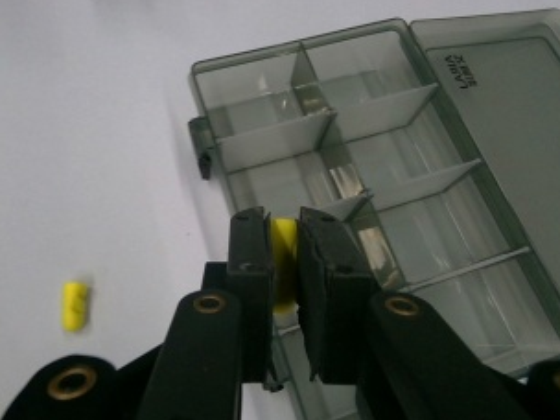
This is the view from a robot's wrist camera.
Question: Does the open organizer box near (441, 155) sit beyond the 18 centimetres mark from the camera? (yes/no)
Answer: yes

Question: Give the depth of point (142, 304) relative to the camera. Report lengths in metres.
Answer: 0.209 metres

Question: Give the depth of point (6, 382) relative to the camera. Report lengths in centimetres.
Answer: 18.8 centimetres

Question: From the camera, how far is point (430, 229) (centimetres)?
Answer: 24.2 centimetres

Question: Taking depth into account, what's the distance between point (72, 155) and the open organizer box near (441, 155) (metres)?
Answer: 0.225 metres

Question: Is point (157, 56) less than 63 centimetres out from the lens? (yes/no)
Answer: yes

